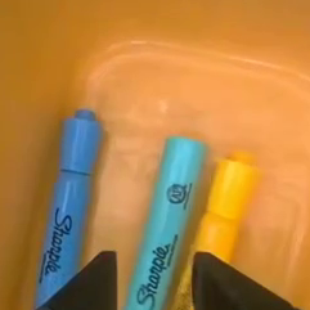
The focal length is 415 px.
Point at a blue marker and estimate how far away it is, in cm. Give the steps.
Location: (67, 209)
Endpoints: (50, 206), (87, 212)
Size in pixels = √((87 - 50)² + (212 - 206)²) = 37 px
Actual size ≈ 1.6 cm
Depth = focal length × actual size / size in pixels = 415 × 1.6 / 37 = 17.9 cm
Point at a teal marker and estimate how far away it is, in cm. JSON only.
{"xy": [160, 241], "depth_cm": 16.7}
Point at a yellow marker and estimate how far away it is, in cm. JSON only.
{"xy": [219, 228], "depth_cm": 16.6}
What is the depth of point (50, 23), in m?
0.160
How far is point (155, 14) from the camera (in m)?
0.173
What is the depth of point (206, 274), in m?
0.090
